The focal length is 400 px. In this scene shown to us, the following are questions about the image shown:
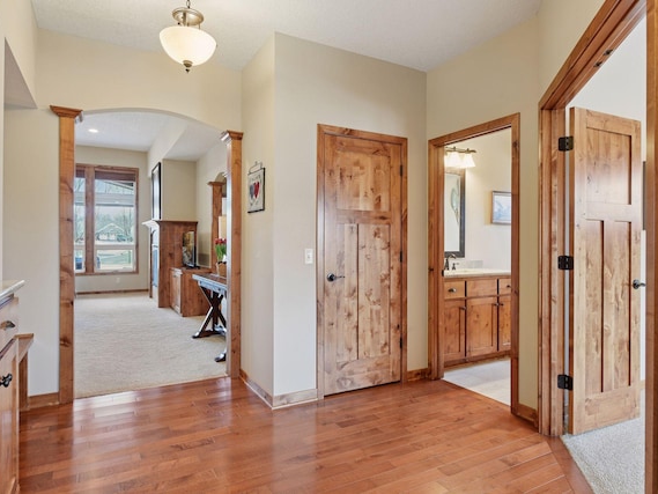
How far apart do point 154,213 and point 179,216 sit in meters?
1.03

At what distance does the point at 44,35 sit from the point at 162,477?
10.2ft

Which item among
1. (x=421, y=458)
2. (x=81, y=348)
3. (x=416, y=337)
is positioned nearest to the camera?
(x=421, y=458)

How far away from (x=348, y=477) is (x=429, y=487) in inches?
15.9

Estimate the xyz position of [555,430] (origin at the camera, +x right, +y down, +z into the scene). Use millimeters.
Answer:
(1420, 1154, 2571)

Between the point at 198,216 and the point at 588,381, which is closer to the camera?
the point at 588,381

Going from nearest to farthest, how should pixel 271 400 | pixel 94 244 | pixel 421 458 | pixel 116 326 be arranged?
pixel 421 458, pixel 271 400, pixel 116 326, pixel 94 244

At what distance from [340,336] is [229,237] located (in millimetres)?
1331

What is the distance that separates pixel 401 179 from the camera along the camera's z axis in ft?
11.8

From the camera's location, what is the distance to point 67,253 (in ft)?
9.71

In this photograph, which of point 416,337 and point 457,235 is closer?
point 416,337

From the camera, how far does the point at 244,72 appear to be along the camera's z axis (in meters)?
3.55

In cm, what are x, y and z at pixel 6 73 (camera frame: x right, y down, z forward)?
(-189, -101, 229)

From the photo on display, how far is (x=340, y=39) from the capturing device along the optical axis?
312 centimetres

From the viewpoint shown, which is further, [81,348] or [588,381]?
[81,348]

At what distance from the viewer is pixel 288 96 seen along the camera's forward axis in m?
3.04

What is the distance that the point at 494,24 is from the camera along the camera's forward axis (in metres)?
2.93

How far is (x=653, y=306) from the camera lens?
124 cm

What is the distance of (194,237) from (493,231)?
5.34 m

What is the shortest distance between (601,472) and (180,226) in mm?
7082

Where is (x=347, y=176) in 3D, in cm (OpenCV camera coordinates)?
(15, -58, 332)

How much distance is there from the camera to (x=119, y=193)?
897cm

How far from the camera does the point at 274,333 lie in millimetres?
2995
